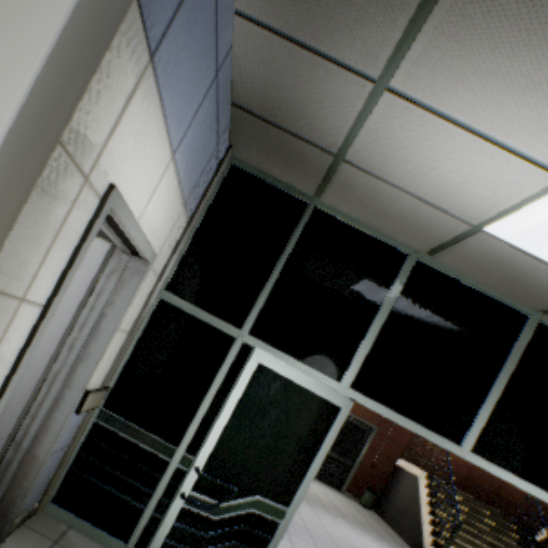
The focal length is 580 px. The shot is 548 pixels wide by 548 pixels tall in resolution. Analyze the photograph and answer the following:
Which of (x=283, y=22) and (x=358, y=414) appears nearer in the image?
(x=283, y=22)

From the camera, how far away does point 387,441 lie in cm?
1760

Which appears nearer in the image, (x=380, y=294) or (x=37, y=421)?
(x=37, y=421)

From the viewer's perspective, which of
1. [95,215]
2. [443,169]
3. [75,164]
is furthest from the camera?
[443,169]

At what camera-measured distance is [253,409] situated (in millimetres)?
4324

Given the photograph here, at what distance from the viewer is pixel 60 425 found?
11.7 ft

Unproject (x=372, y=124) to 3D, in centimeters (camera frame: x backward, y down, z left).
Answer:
(-341, -79, -51)

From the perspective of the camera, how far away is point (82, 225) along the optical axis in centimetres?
230

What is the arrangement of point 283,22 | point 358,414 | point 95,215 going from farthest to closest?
1. point 358,414
2. point 283,22
3. point 95,215

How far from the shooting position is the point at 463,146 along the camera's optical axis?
10.5 feet

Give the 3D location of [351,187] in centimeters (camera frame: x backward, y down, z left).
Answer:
(-438, -59, -52)

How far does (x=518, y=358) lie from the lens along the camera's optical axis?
487 centimetres

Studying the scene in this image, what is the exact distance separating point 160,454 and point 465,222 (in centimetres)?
282

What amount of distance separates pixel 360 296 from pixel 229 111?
1.80m

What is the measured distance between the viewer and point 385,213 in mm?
4513

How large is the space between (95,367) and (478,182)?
2.53 meters

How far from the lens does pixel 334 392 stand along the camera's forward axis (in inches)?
182

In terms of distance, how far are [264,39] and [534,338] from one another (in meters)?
3.28

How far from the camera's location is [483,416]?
4777 millimetres

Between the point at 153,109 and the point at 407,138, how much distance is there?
1499 mm

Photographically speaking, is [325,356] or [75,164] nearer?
[75,164]

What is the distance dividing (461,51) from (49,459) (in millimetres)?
3422

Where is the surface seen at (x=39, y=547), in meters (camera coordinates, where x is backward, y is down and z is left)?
(-3.69, 1.91, 1.64)
